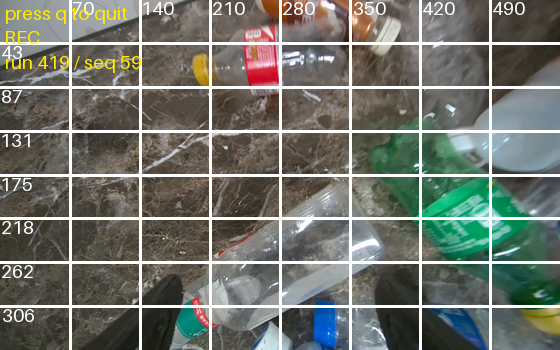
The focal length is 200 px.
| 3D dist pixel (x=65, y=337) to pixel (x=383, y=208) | 0.368 metres. |
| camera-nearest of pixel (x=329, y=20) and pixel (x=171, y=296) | Pixel (x=171, y=296). |
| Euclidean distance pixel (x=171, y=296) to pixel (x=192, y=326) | 0.107 metres. |
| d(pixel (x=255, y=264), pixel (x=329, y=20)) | 0.240 metres. |
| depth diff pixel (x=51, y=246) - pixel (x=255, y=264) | 0.084 metres. |
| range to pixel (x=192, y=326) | 0.165 metres. |
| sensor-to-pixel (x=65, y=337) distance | 0.215 metres. |
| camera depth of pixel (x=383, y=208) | 0.203 metres. |
